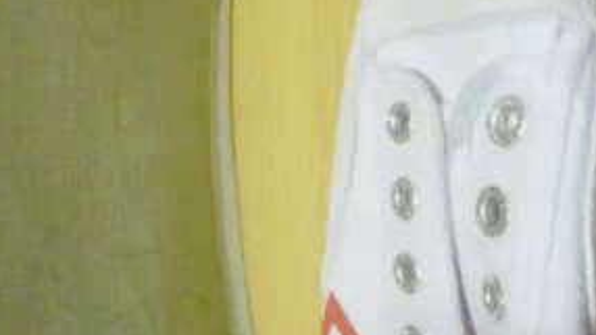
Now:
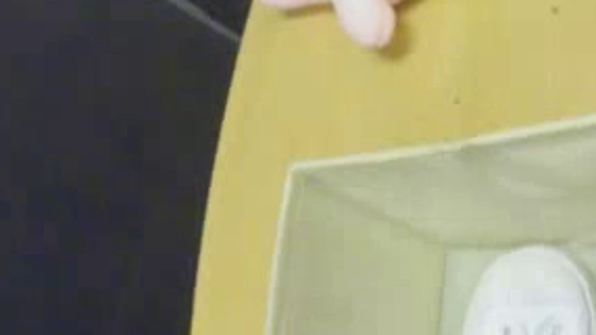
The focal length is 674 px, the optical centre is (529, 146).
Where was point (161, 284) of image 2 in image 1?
hidden
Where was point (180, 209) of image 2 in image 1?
hidden
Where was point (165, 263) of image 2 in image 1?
hidden
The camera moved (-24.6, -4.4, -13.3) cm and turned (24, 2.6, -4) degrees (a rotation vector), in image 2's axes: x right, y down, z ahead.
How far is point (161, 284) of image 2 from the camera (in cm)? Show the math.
In image 1: hidden, so can't triangulate
Estimated depth ≈ 91.6 cm
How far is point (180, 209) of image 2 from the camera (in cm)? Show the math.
In image 1: hidden, so can't triangulate
Estimated depth ≈ 95.1 cm
